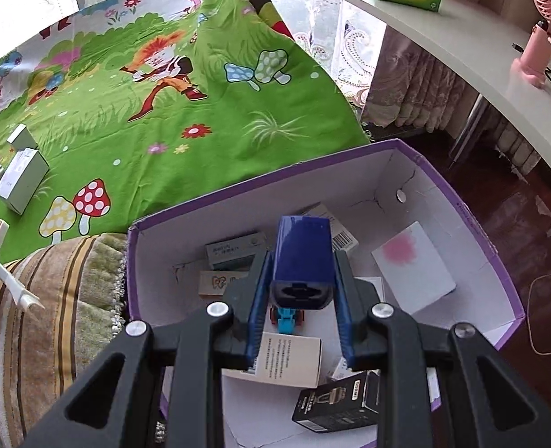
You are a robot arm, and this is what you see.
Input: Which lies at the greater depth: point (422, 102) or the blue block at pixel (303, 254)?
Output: Point (422, 102)
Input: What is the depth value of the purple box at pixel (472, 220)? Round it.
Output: 22 cm
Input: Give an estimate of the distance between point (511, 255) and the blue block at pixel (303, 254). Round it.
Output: 128 cm
